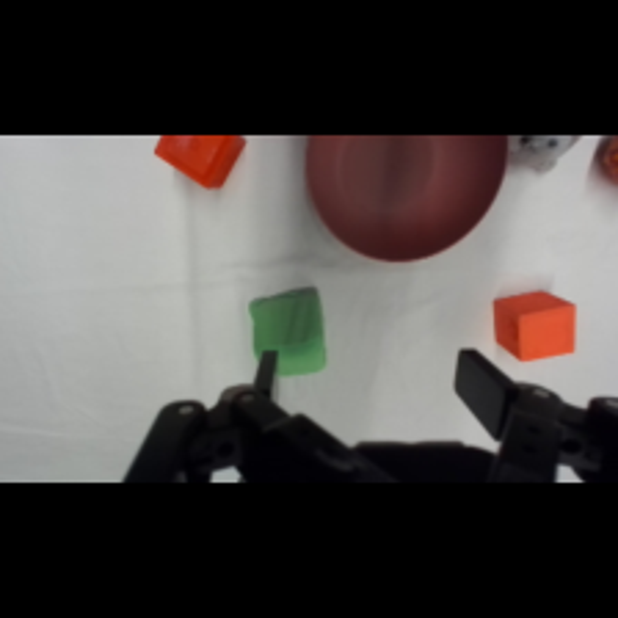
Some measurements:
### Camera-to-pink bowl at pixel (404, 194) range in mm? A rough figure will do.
around 349 millimetres

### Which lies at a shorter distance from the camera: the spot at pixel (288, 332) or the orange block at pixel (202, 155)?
the orange block

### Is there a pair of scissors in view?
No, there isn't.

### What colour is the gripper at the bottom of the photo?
The gripper is black.

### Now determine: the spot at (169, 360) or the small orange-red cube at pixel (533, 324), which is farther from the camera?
the spot at (169, 360)

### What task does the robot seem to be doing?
It seems to be picking up or sorting small objects on a white surface.

